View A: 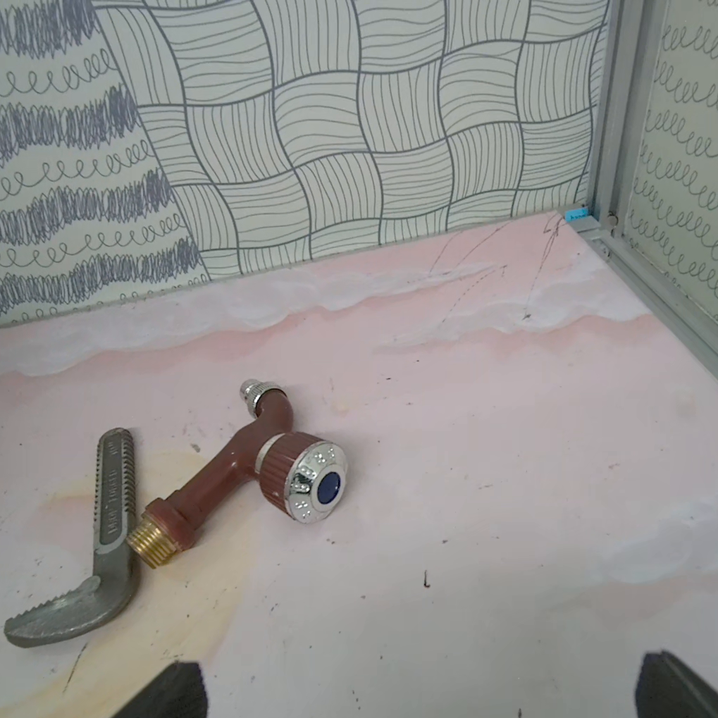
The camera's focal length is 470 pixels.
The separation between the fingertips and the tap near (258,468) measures 15.8 cm.
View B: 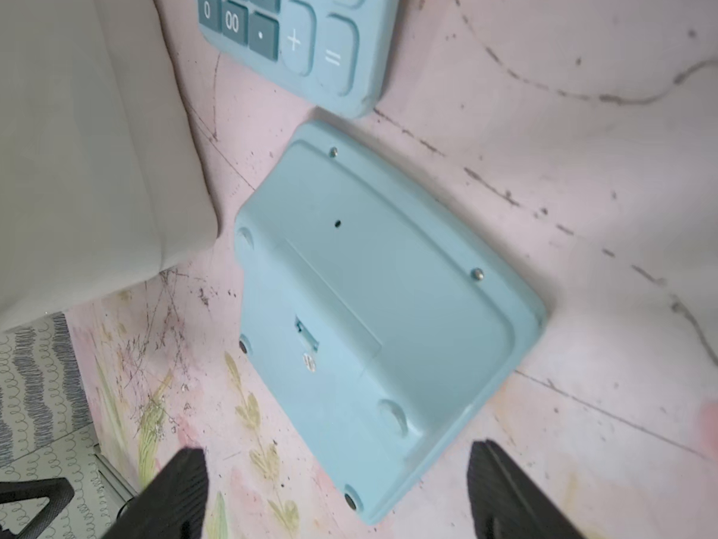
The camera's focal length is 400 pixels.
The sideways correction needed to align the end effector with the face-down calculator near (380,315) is 1.5 cm right.
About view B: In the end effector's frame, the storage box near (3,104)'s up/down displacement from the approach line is 6.0 cm up.
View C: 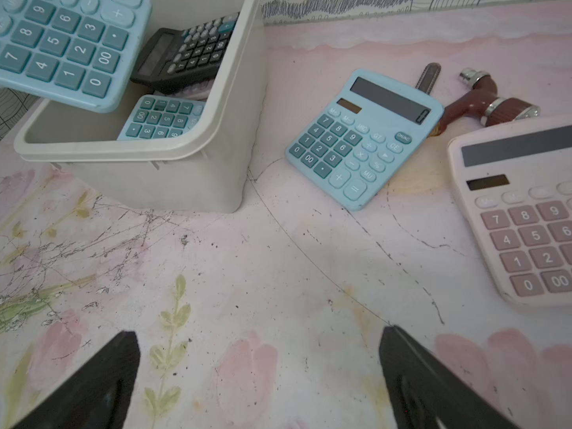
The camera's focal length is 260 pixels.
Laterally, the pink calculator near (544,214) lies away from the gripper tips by 24.3 cm right.
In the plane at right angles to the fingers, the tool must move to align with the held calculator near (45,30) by 15.9 cm left and 10.0 cm up.
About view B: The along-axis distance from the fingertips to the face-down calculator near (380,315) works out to 5.2 cm.
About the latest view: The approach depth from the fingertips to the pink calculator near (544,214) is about 13.2 cm.
